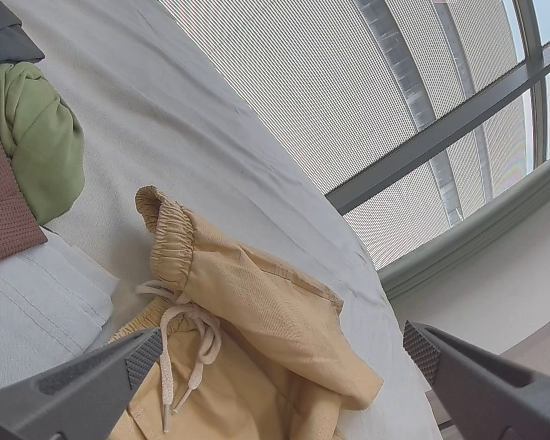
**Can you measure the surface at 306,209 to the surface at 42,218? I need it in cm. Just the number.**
73.2

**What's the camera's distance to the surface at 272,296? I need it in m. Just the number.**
0.206

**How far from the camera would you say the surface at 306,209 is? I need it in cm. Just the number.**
82.4

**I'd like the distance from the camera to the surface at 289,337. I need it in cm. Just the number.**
20.1

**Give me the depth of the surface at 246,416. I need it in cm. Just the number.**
20.3

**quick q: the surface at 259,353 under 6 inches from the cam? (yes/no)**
No

